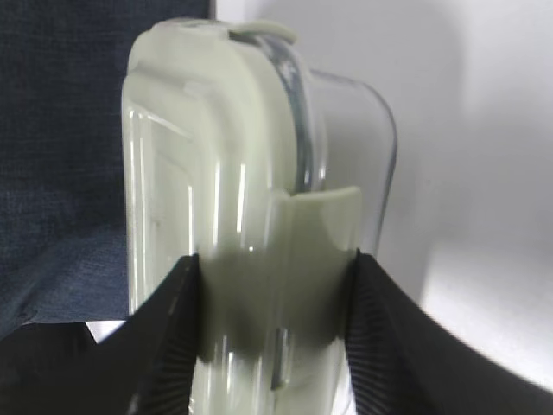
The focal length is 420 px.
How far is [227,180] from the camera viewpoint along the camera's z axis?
0.311 feet

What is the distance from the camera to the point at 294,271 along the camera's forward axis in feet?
0.310

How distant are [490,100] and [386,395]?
0.260ft

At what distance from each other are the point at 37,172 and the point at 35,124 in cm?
2.4

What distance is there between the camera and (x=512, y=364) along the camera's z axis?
0.392ft

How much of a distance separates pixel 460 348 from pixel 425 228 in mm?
64

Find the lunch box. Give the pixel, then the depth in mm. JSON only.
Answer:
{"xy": [233, 215], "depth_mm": 95}

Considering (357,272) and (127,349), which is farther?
(357,272)

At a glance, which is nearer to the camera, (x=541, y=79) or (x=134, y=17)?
(x=541, y=79)

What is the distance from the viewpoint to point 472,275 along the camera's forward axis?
12.5 centimetres

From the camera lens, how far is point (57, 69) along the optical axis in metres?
0.210

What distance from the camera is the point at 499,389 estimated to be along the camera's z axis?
6.1 cm

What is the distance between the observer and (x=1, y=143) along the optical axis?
0.661 feet

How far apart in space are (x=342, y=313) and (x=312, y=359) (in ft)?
0.045

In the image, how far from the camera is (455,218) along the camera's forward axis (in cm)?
12.5

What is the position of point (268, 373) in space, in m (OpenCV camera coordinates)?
(-0.002, 0.043, 0.101)

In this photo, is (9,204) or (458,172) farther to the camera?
(9,204)

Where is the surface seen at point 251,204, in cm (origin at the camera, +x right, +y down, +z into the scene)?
(-0.6, 0.3, 9.3)
